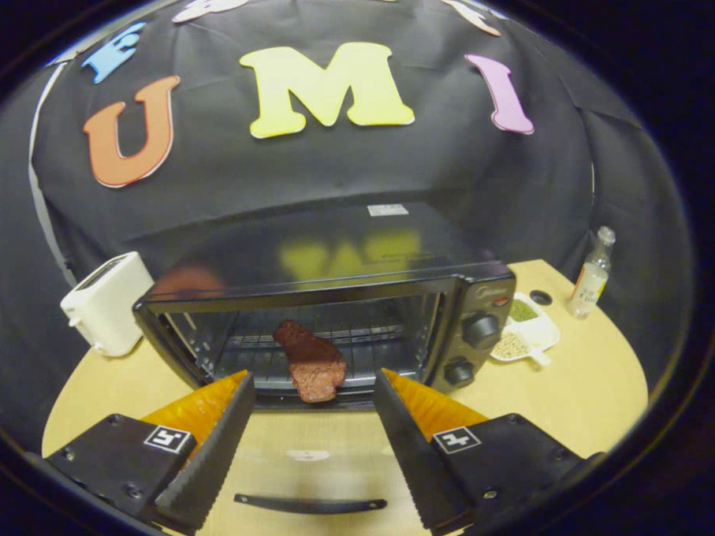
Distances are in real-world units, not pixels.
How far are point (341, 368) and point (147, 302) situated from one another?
0.673 feet

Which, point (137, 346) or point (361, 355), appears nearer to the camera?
point (361, 355)

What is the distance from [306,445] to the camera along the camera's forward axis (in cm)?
20.8

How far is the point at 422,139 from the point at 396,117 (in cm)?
8.2

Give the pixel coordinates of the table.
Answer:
[595, 382]

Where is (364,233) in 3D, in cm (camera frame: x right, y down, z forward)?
(0.8, -4.1, 26.3)

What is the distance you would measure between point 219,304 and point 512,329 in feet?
1.31

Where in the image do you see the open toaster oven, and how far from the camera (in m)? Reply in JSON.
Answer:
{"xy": [327, 319], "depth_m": 0.348}

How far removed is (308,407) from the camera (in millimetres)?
241

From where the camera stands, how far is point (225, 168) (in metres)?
0.45

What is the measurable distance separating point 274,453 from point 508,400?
0.29m

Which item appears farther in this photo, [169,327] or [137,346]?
[137,346]

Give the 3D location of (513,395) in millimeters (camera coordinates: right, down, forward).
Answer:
(217, 185, 243)

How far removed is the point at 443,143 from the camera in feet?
1.63

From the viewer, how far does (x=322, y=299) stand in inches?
6.70

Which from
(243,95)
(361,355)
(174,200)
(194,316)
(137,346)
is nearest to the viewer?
(194,316)

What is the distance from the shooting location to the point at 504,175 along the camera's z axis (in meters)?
0.54

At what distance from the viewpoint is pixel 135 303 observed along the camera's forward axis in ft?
0.53

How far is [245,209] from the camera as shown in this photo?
1.615 ft
